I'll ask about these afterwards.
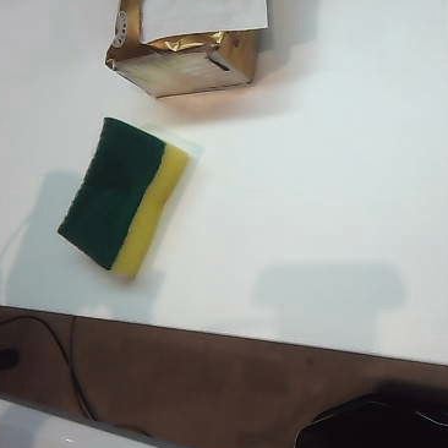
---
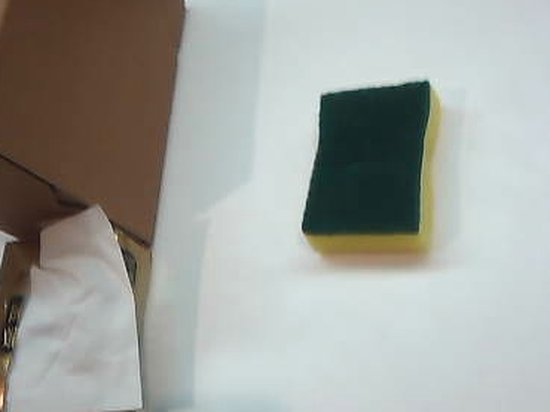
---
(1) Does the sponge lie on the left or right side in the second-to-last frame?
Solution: left
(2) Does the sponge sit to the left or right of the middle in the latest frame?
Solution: right
